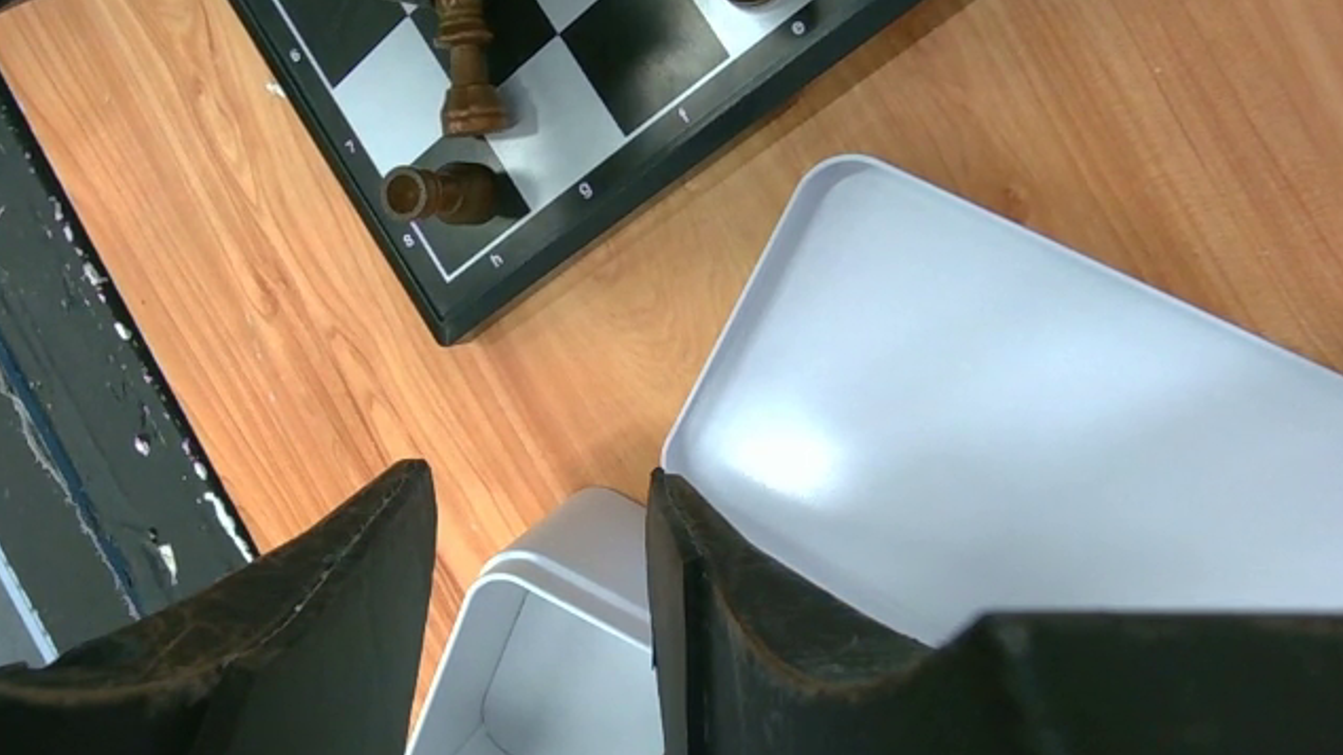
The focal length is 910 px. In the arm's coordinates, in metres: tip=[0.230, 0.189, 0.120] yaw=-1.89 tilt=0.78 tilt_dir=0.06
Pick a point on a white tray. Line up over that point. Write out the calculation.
White tray: pixel (982, 430)
Going straight down, the gripper lands at: (688, 384)
Error right in the image: about 0.073 m
Error up in the image: about -0.007 m
Image right, in the arm's axes = (cos(yaw), sin(yaw)) = (cos(-1.89), sin(-1.89)) = (-0.314, -0.949)
Image up, in the arm's axes = (-sin(yaw), cos(yaw)) = (0.949, -0.314)
Move = error right * image right + error up * image up = 0.073 * (-0.314, -0.949) + (-0.007) * (0.949, -0.314) = (-0.030, -0.067) m
Goal = tip + move = (0.230, 0.189) + (-0.030, -0.067) = (0.200, 0.122) m
Length of the move = sqrt((-0.030)^2 + (-0.067)^2) = 0.073 m
Lined up before the move (within 0.02 m)? 0.073 >= 0.02, so no
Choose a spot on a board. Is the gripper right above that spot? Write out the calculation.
Board: pixel (639, 70)
Going straight down, the gripper lands at: (688, 384)
Error right in the image: about -0.009 m
Error up in the image: about 0.079 m
Image right, in the arm's axes = (cos(yaw), sin(yaw)) = (cos(-1.89), sin(-1.89)) = (-0.314, -0.949)
Image up, in the arm's axes = (-sin(yaw), cos(yaw)) = (0.949, -0.314)
Move = error right * image right + error up * image up = -0.009 * (-0.314, -0.949) + 0.079 * (0.949, -0.314) = (0.078, -0.016) m
Goal = tip + move = (0.230, 0.189) + (0.078, -0.016) = (0.308, 0.173) m
Length of the move = sqrt(0.078^2 + (-0.016)^2) = 0.080 m
Lined up (within 0.02 m)? 0.080 >= 0.02, so no
